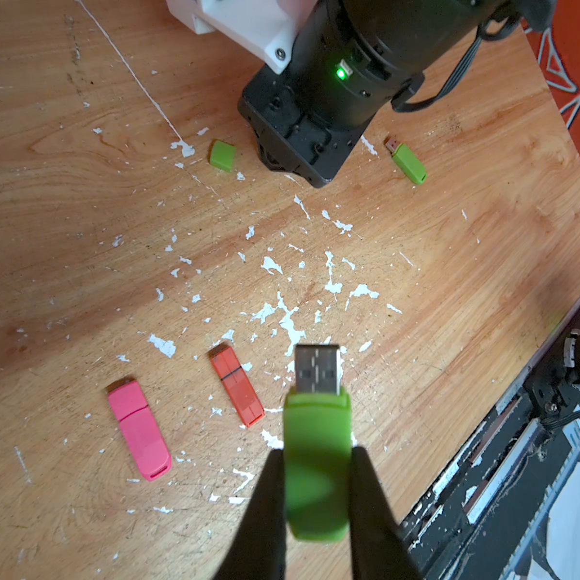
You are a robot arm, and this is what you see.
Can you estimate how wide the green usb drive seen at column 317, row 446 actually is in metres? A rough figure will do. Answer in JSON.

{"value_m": 0.02}

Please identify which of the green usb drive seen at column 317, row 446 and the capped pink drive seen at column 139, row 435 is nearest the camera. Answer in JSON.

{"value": "green usb drive"}

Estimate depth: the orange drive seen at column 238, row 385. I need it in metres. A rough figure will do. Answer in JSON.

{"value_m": 0.24}

